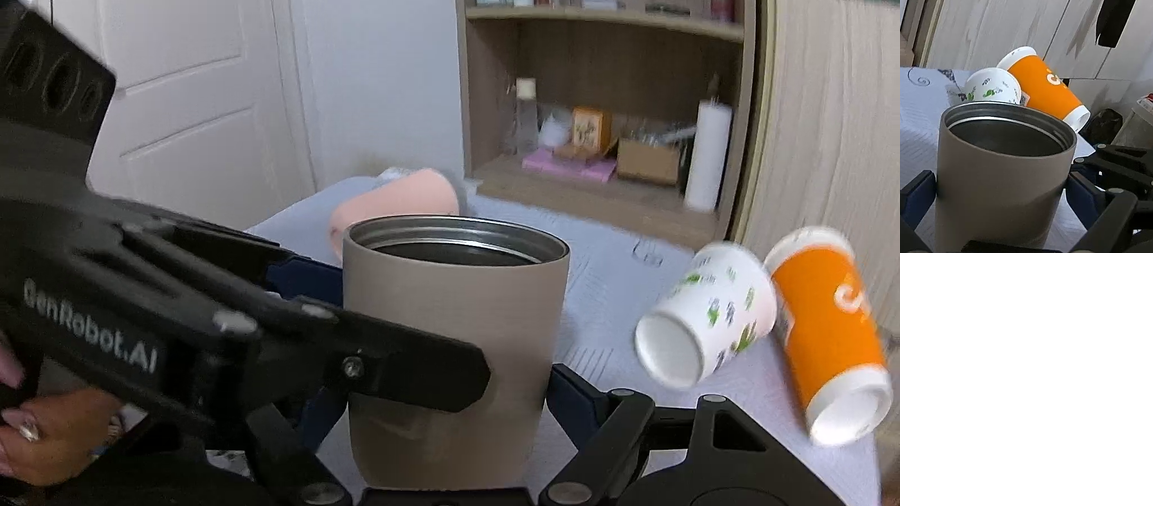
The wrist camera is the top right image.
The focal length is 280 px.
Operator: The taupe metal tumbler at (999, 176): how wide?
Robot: 0.061m or so.
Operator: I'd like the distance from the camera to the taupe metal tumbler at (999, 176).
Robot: I'd estimate 0.113m.
